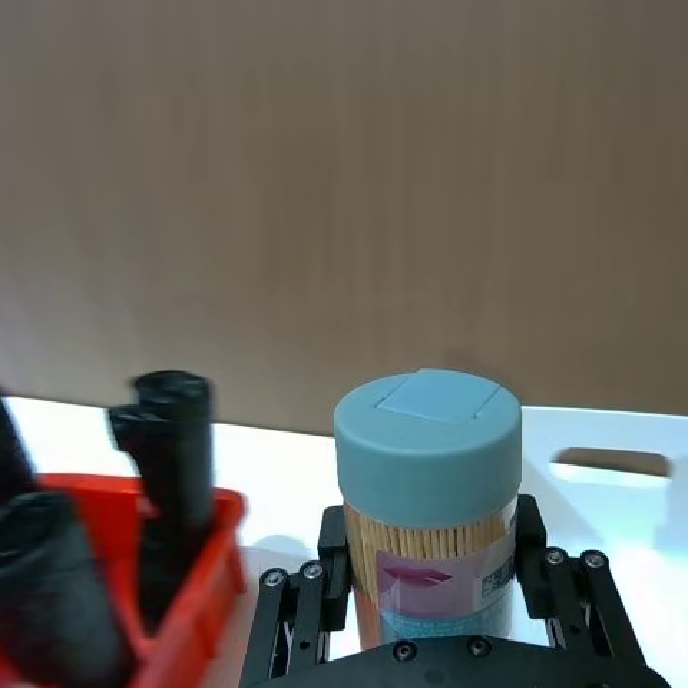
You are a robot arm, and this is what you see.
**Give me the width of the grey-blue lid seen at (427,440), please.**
1.7 inches

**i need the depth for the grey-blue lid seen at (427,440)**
4.8 inches

